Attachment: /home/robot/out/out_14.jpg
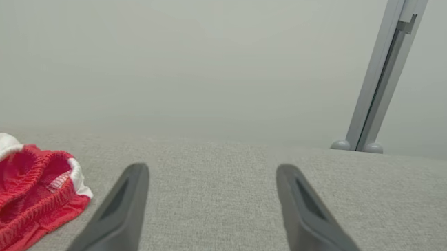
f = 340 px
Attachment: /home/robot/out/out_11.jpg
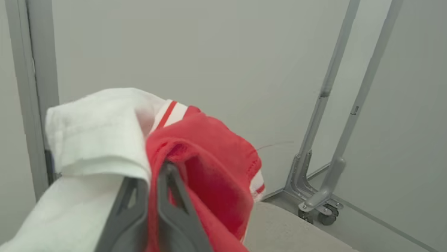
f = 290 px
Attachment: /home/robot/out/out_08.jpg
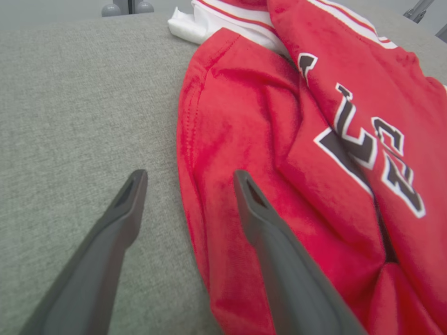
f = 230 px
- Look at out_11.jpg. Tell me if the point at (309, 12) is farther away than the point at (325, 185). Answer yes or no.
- No.
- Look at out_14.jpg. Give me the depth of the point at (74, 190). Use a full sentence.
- The point at (74, 190) sits 25.5 centimetres from the camera.
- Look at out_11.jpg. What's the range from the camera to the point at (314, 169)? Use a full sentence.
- The distance between the lens and the point at (314, 169) is 120.3 centimetres.
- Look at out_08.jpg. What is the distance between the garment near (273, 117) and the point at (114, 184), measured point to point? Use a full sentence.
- The straight-line distance between the garment near (273, 117) and the point at (114, 184) is 9.9 centimetres.
